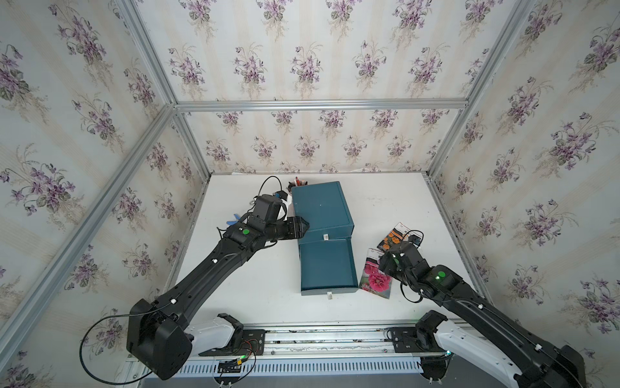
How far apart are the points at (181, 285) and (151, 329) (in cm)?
9.4
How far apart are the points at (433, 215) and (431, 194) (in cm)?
13.1
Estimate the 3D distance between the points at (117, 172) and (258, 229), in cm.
46.6
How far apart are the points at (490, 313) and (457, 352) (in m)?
0.19
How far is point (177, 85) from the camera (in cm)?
90.5
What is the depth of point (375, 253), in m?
0.94
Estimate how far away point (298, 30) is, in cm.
79.6
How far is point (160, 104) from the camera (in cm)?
89.0
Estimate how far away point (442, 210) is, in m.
1.11
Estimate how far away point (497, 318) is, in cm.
47.0
